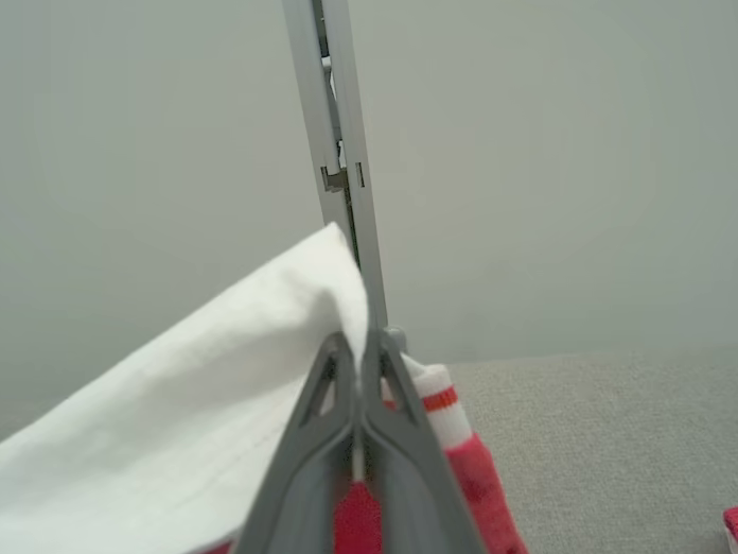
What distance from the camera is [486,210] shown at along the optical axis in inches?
29.60

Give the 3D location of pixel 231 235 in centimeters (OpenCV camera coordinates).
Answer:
(-21.0, -6.3, 80.0)

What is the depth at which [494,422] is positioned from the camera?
40.5 cm

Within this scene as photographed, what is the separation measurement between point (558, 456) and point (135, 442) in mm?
323

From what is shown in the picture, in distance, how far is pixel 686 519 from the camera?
0.31 metres

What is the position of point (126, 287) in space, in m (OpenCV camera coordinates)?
(-0.401, 0.017, 0.848)

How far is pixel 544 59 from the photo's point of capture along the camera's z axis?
0.67 m

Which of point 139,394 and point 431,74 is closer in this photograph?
point 139,394

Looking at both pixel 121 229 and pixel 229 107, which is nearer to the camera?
pixel 229 107

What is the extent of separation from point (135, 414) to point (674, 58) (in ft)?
2.46

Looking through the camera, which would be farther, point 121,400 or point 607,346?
point 607,346

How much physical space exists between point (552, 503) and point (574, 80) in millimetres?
539

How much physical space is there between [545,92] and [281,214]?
39.1 centimetres

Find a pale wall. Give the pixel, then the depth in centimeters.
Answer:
[614,135], 69.8 centimeters

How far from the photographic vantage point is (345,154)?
74.3 centimetres

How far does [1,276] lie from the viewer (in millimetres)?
856

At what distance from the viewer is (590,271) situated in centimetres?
77.3

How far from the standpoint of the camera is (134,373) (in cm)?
11.2
